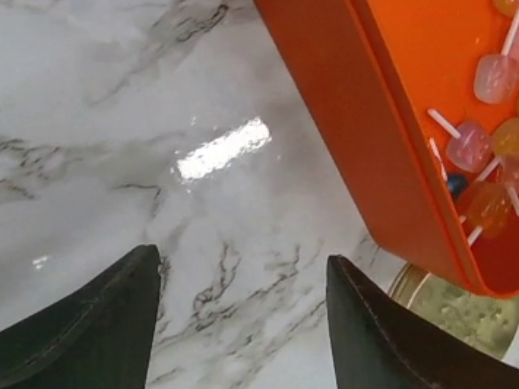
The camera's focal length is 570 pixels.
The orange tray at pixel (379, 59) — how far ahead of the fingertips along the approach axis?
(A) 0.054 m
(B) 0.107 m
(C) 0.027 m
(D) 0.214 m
A
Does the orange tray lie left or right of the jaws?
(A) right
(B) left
A
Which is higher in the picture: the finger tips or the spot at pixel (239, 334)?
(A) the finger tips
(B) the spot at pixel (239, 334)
A
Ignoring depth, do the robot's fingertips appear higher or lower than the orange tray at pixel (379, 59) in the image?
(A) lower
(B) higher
A
